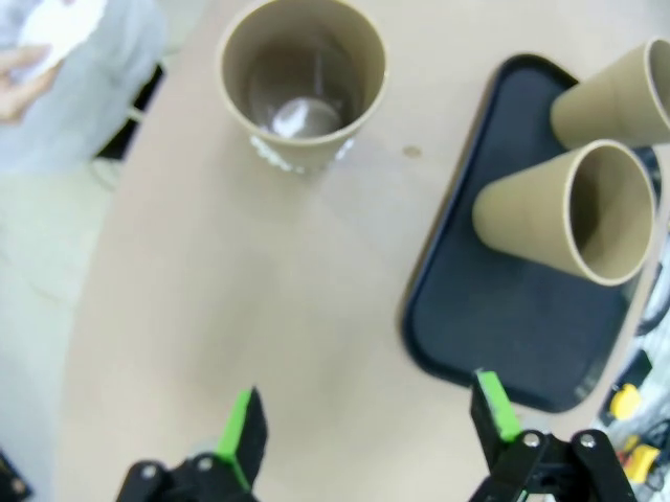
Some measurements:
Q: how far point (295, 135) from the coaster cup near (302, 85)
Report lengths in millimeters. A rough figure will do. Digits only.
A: 47
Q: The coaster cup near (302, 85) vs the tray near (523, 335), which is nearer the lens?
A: coaster cup
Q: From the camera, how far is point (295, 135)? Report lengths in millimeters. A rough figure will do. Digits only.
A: 325
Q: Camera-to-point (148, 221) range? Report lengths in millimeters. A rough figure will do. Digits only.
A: 325
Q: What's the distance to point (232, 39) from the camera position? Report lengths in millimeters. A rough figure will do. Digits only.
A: 171
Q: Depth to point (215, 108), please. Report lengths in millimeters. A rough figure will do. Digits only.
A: 319
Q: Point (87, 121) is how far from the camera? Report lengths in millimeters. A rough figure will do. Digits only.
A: 480
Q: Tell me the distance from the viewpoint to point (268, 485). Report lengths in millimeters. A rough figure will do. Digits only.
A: 355
